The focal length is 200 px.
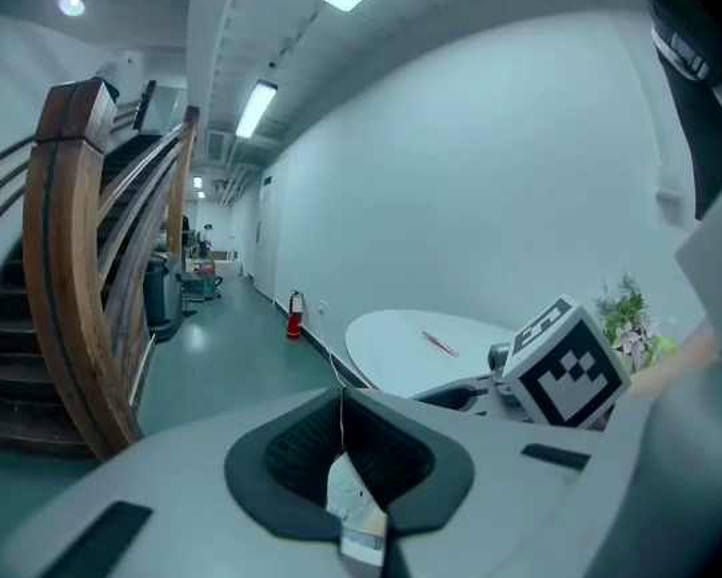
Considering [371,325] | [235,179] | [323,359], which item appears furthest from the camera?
[235,179]

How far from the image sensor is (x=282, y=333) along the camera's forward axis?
6.592 ft

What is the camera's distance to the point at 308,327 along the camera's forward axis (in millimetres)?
1892

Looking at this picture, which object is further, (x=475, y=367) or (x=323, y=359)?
(x=323, y=359)

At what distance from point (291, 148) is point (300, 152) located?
1.313 feet

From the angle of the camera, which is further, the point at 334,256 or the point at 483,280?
the point at 334,256

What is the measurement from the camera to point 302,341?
1907 mm

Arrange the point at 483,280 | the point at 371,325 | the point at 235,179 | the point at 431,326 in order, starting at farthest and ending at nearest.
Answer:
the point at 235,179
the point at 483,280
the point at 431,326
the point at 371,325

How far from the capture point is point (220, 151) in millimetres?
2778

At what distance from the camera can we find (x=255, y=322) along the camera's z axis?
2.126m

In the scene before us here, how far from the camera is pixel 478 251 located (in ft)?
2.527

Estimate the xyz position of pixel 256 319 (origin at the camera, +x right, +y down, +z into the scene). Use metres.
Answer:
(-1.223, 0.368, 2.192)

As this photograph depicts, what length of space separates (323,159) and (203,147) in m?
2.744

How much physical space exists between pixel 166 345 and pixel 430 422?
2114mm

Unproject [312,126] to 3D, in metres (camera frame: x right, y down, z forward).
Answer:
(-0.486, -1.798, 1.830)

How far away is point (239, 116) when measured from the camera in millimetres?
2033

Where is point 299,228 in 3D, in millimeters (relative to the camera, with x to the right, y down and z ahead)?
(-637, -636, 2016)

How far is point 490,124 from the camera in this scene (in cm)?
65.6

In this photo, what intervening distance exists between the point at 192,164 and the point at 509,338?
17.681ft

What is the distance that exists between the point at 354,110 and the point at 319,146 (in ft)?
1.754

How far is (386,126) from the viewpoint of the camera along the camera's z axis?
42.98 inches

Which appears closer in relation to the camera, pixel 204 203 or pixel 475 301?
pixel 475 301

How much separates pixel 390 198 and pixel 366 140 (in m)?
0.539
